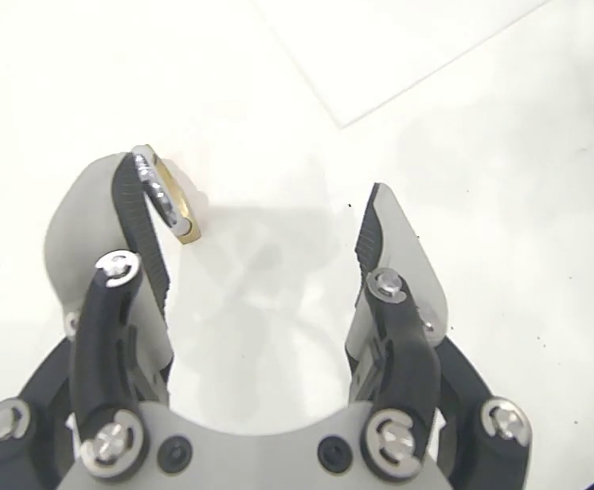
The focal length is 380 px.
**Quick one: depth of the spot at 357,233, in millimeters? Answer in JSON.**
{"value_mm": 194}

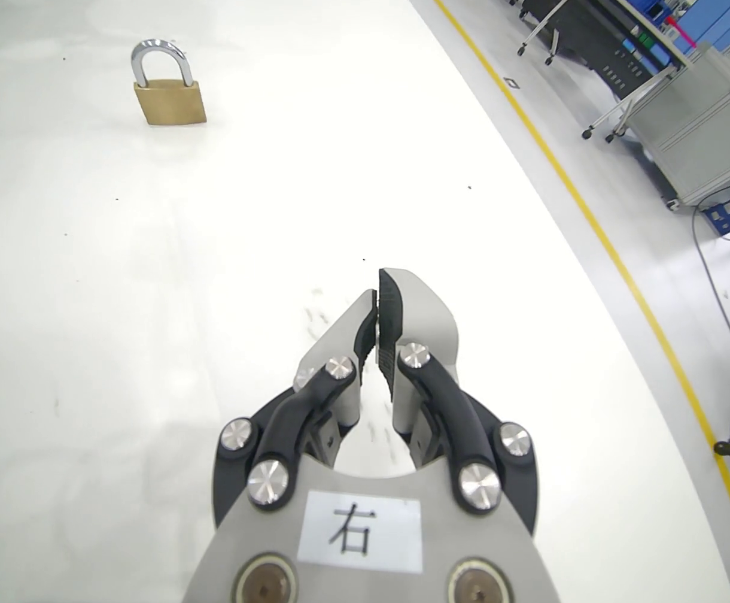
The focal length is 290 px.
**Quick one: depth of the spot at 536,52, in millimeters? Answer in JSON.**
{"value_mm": 2484}

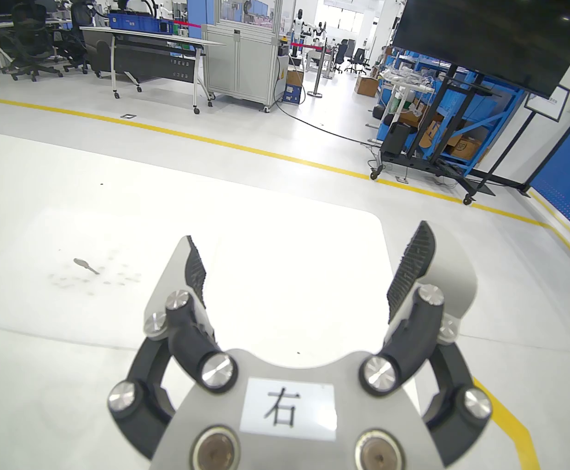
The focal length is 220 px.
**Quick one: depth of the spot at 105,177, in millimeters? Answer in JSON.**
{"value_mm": 443}

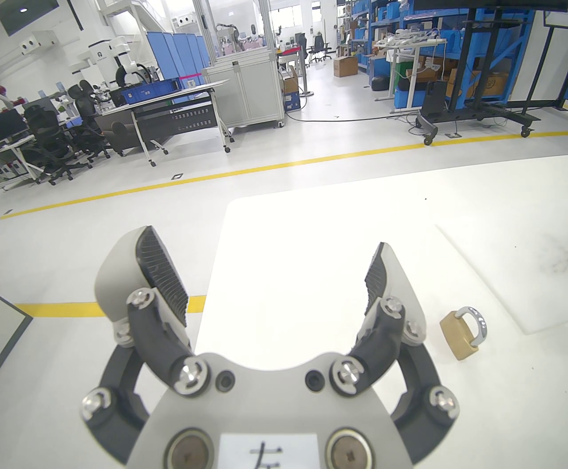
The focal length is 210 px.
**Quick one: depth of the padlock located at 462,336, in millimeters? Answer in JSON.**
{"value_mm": 216}

